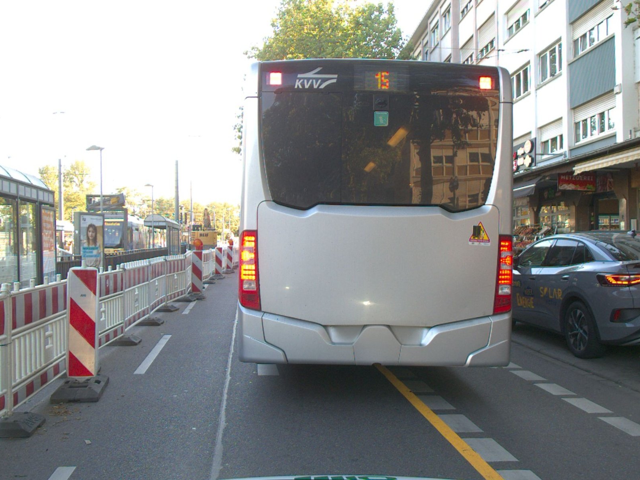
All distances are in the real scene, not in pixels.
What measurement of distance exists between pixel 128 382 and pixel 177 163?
53.1 metres

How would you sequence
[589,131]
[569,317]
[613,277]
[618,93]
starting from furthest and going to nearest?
[589,131], [618,93], [569,317], [613,277]

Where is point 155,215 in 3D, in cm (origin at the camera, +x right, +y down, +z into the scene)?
(-1158, -162, 4517)

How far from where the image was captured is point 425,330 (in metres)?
5.78

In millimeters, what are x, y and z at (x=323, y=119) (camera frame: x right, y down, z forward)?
(34, -1028, 5750)

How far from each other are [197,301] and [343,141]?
428 inches

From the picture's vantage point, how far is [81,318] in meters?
6.29

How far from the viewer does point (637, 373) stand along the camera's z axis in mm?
7516

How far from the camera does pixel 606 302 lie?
8048 millimetres

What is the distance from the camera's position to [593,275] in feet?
27.3

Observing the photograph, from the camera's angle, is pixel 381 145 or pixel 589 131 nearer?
pixel 381 145

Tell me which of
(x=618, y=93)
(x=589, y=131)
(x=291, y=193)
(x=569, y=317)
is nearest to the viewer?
(x=291, y=193)

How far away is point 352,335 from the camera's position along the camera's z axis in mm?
5686

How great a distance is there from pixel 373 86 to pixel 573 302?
486cm

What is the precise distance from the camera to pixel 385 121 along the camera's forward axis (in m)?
5.72

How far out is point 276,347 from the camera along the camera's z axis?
5682mm

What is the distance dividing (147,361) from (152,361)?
70 millimetres

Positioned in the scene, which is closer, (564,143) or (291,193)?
(291,193)

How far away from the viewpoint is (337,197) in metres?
5.72

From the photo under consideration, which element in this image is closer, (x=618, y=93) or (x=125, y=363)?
(x=125, y=363)

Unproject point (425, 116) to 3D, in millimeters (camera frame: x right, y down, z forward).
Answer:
(927, -1046, 5722)

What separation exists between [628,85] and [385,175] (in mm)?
16048

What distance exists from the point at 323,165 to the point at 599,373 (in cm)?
445
